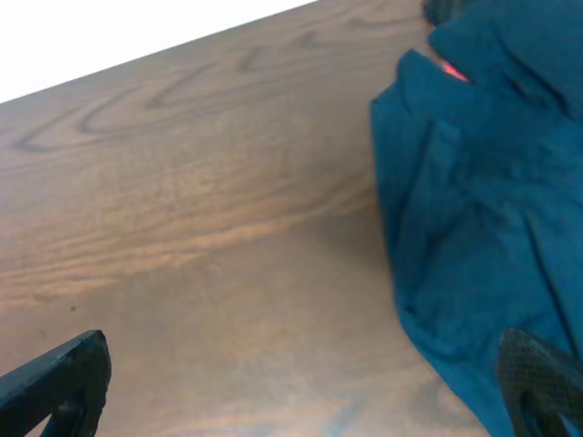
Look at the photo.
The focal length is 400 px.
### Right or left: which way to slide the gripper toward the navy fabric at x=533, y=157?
right

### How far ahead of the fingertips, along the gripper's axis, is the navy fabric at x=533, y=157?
29 cm

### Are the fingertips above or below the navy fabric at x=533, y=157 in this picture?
below

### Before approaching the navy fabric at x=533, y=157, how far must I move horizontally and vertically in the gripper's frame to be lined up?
22 cm right, 3 cm down

